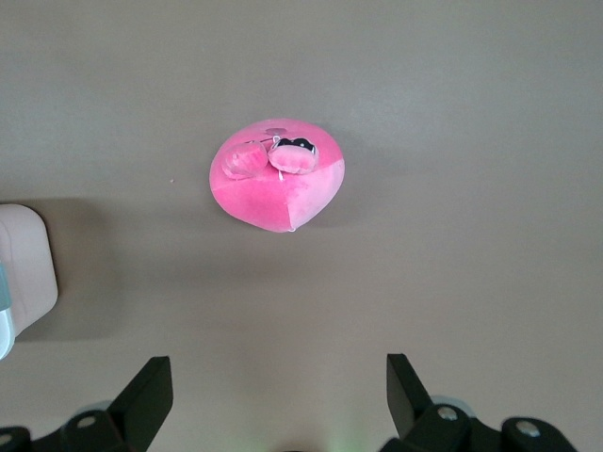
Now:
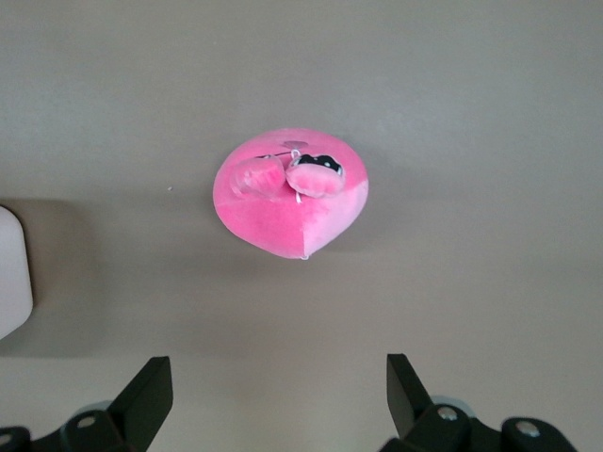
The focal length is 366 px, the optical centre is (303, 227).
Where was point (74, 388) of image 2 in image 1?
[99, 367]
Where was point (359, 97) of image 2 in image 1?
[332, 88]
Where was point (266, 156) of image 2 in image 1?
[250, 141]
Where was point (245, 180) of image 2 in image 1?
[233, 161]
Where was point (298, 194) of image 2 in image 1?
[280, 172]
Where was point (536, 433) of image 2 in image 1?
on the gripper
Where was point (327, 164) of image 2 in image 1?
[302, 144]
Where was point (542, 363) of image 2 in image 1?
[515, 316]
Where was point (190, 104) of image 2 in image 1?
[185, 105]
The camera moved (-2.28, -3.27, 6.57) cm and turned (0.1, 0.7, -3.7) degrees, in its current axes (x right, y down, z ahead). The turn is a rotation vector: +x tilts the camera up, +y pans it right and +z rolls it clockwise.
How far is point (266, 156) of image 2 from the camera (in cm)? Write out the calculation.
In image 1: (250, 141)
Lens distortion: small
With the camera's turn undone = (250, 141) rotated by (-0.1, -0.7, 3.7) degrees = (251, 138)
Parallax in y = 138 - 156 = -18 px
Pixels from centre = 138 - 227 = -89 px
Depth = (focal length * move down - pixels from centre * move ahead) / parallax = (366 * (-3.27) - (-89) * 6.57) / (-18) = (-1196.82 - (-584.73)) / (-18) = -612.09 / (-18) = 34.0 cm
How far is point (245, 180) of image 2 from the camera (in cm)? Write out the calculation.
In image 1: (233, 161)
Lens distortion: small
With the camera's turn undone = (233, 161) rotated by (-0.1, -0.7, 3.7) degrees = (233, 157)
Parallax in y = 157 - 180 = -23 px
Pixels from centre = 157 - 227 = -70 px
Depth = (focal length * move down - pixels from centre * move ahead) / parallax = (366 * (-3.27) - (-70) * 6.57) / (-23) = (-1196.82 - (-459.9)) / (-23) = -736.92 / (-23) = 32.0 cm
